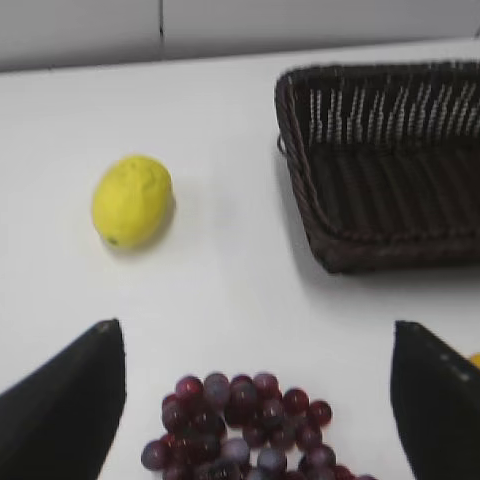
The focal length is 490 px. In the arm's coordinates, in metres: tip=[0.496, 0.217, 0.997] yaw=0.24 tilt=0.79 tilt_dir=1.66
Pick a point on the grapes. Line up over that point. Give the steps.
Grapes: pixel (247, 431)
Spot straight below the gripper: (205, 408)
Offset right in the image ~ 0.026 m
Offset up in the image ~ -0.012 m
Image right, in the arm's axes = (cos(yaw), sin(yaw)) = (cos(0.24), sin(0.24)) = (0.971, 0.238)
Image up, in the arm's axes = (-sin(yaw), cos(yaw)) = (-0.238, 0.971)
Move = offset right * image right + offset up * image up = 0.026 * (0.971, 0.238) + (-0.012) * (-0.238, 0.971) = (0.028, -0.005) m
Target = tip + move = (0.496, 0.217) + (0.028, -0.005) = (0.524, 0.212) m
Distance to move = sqrt(0.028**2 + (-0.005)**2) = 0.028 m
Lined up to begin with (within 0.02 m)? 0.028 >= 0.02, so no
